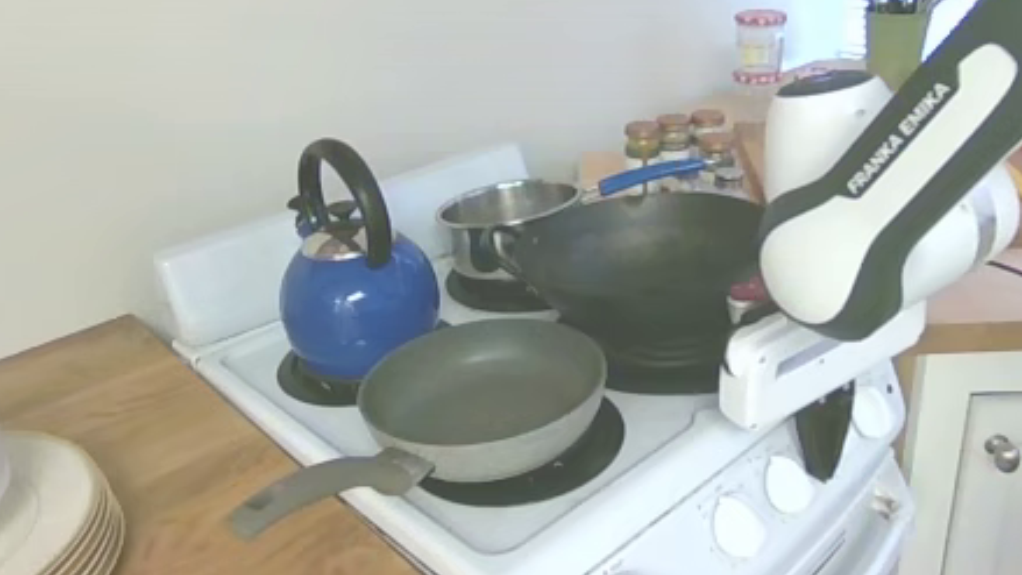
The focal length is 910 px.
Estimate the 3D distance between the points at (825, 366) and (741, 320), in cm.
9.5
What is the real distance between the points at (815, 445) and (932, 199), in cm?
34.5
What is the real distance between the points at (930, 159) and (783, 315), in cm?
24.6
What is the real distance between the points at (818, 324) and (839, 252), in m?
0.05
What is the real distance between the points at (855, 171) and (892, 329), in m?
0.29
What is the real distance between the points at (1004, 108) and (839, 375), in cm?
34.1
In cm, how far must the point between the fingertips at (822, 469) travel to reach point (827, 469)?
1.7
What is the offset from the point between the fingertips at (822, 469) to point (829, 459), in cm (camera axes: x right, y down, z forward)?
0.0, -1.3, -1.8
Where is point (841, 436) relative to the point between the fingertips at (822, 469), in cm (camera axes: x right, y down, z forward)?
0.9, -3.3, -2.0
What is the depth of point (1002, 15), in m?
0.43
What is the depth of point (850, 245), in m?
0.52
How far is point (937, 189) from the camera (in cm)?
47.2
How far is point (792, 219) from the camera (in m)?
0.55
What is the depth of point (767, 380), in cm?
68.5
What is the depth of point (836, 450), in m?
0.77
